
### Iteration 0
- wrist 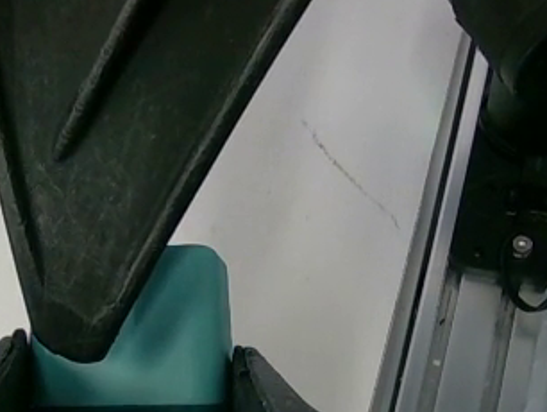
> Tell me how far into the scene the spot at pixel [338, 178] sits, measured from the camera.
0.453 meters
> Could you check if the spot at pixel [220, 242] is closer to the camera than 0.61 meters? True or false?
true
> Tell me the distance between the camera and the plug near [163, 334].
0.135 meters
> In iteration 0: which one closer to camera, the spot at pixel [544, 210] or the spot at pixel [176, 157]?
the spot at pixel [176, 157]
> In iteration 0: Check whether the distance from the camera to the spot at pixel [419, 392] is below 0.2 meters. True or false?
false

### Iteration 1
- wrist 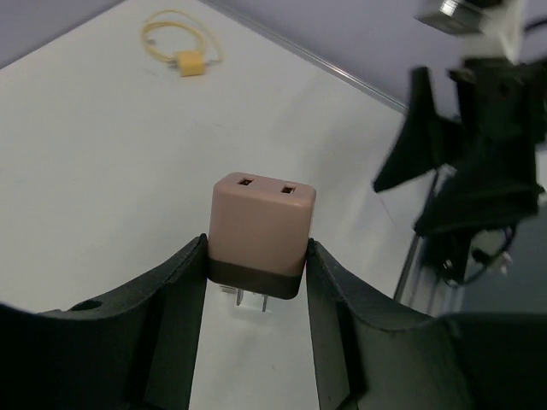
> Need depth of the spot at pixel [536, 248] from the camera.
0.588 meters
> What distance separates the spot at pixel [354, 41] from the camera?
0.705 meters

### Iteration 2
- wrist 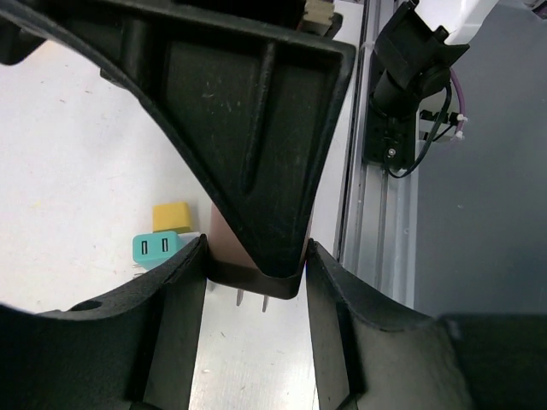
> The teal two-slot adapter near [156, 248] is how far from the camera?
0.297 meters
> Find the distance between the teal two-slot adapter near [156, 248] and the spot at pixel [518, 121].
0.528 meters
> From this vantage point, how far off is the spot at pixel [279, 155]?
0.109 meters

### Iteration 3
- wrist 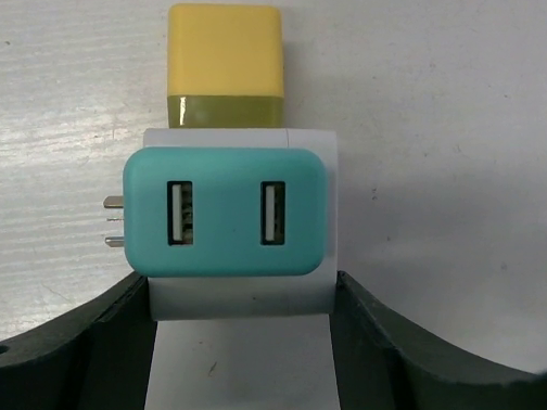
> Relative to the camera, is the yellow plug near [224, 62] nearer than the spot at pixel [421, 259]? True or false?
true
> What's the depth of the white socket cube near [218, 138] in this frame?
0.131 meters
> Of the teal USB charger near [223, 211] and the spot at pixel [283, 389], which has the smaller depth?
the teal USB charger near [223, 211]
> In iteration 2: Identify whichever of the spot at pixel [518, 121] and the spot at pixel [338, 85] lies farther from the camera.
the spot at pixel [518, 121]
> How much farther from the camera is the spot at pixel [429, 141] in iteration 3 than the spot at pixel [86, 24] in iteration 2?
0.103 meters
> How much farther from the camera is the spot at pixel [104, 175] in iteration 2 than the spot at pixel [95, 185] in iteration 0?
0.309 meters
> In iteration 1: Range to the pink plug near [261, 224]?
0.130 meters
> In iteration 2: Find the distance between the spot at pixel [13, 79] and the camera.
0.469 meters
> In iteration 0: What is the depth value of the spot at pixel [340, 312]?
0.410 meters
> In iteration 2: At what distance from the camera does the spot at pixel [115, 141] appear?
0.445 meters
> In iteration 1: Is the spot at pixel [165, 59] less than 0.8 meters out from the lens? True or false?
true
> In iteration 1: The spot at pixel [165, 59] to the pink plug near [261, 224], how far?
0.585 meters
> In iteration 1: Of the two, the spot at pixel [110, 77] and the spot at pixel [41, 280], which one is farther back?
the spot at pixel [110, 77]
